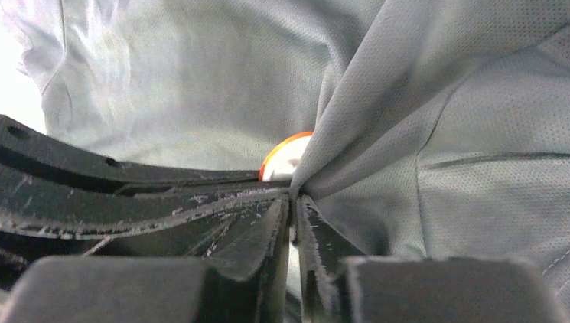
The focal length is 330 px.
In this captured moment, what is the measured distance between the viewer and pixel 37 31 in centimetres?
31.6

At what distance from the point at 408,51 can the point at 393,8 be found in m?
0.017

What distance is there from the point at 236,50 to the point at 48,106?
258 mm

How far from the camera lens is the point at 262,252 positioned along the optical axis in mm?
84

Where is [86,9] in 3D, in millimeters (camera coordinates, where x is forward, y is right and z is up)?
(265, -157, 121)

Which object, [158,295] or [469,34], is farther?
[469,34]

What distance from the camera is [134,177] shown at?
13.0cm

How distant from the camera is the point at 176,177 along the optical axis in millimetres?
138

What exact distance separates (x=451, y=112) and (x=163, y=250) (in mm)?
125

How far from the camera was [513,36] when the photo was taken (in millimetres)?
120

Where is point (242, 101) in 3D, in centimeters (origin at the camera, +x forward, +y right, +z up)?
(20.2, -2.6, 3.7)

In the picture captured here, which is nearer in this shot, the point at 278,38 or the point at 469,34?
the point at 469,34

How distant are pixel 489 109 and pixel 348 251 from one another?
8.5cm

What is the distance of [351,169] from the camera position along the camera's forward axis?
5.90 inches

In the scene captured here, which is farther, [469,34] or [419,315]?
[469,34]

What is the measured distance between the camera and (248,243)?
0.090 metres

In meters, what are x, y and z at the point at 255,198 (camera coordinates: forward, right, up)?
(0.139, -0.012, -0.015)

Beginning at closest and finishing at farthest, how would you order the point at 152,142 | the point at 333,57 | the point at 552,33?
the point at 552,33 → the point at 333,57 → the point at 152,142

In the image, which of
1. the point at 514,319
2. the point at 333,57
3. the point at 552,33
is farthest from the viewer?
the point at 333,57

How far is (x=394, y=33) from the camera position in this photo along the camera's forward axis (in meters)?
0.122

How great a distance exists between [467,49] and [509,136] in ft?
0.123

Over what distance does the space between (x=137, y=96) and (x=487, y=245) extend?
0.818 ft

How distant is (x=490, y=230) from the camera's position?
14.0 centimetres
